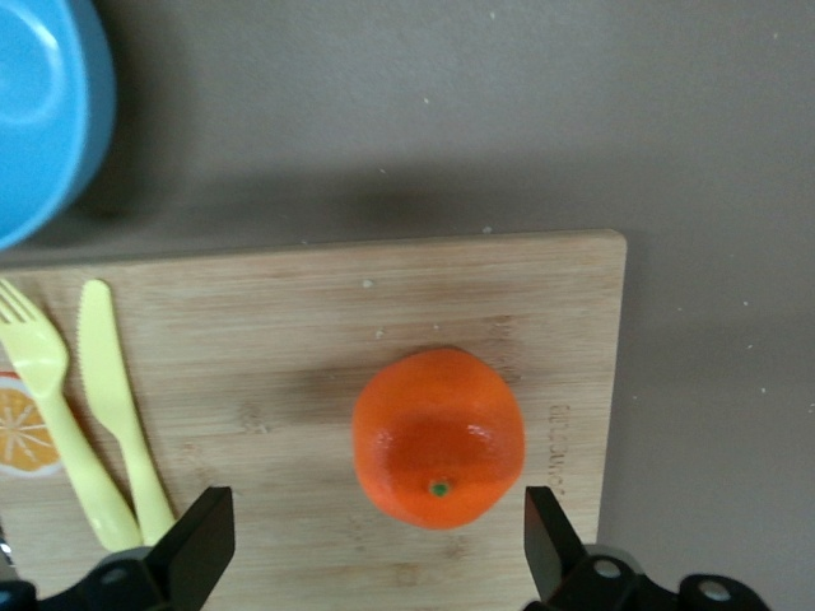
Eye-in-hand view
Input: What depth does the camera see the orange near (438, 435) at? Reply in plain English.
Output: Maybe 0.187 m.
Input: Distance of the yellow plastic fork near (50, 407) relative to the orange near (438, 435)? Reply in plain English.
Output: 0.184 m or so.
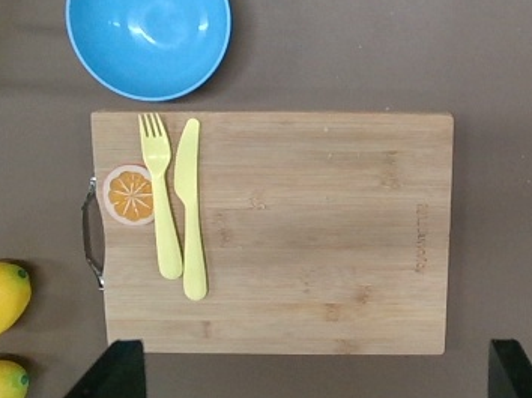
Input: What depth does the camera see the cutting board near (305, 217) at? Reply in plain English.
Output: Maybe 0.541 m.
